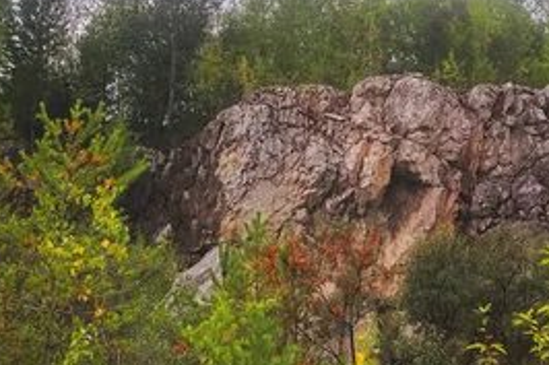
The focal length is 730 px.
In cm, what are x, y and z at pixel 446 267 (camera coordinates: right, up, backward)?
(442, -214, -1877)

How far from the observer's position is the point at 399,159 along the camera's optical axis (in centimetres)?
2672

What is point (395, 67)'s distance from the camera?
34.1 m

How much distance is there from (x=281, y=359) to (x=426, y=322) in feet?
37.1

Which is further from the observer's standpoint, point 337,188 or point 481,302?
point 337,188

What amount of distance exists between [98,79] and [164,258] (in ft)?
64.3

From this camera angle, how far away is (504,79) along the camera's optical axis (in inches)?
1268

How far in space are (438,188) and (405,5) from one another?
12338mm

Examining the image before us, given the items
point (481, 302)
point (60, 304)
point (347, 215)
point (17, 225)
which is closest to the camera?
point (60, 304)

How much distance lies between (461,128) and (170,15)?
16.7 m

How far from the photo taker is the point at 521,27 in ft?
113

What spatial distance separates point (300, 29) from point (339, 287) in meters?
20.7

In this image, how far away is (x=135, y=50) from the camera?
35.8 m

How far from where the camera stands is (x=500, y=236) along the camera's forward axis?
20.3 m

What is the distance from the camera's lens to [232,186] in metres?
28.0

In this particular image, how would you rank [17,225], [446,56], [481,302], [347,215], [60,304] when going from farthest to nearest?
[446,56], [347,215], [481,302], [17,225], [60,304]

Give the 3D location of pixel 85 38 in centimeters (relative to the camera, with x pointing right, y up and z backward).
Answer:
(-1055, 811, -4051)

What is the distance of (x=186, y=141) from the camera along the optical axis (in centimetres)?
3229

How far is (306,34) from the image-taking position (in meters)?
36.7

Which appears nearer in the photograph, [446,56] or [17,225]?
[17,225]

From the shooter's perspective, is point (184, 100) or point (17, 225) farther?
point (184, 100)

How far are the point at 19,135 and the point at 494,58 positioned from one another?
885 inches

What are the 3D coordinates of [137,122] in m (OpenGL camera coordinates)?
(-6.53, 2.89, -34.80)
